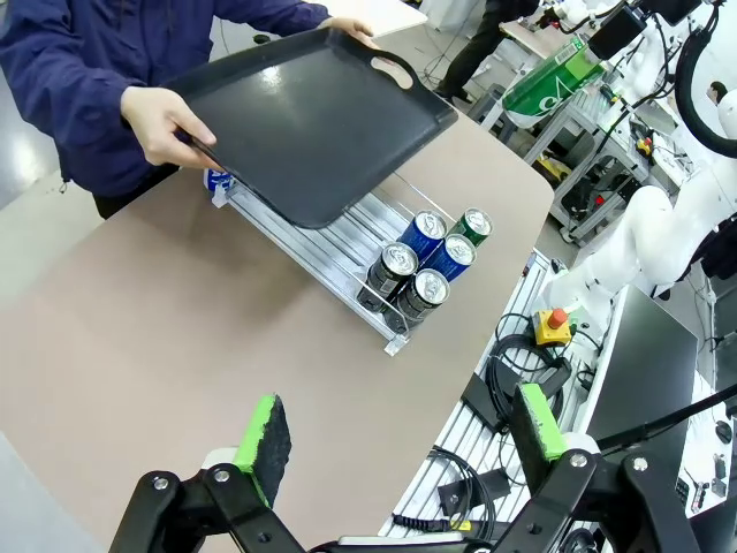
Q: So how far away from us is point (591, 44) in this picture? [m]
A: 0.307m
Q: Which is farther away in this picture, point (542, 287) or point (369, 512)?
A: point (542, 287)
Q: Please compute the straight-line distance between point (591, 44) and point (369, 512). [m]
A: 0.596m
Q: What's the camera's distance to point (602, 214)? [m]
A: 2.248m
Q: Which is nearer to us in this shot, point (124, 427) or point (439, 183)?
A: point (124, 427)
Q: Tell me the distance from the viewpoint to point (245, 324). [m]
A: 0.565m
Q: How far would I have to move to get from point (245, 324) to point (602, 214) in a straight line? [m]
A: 2.372m
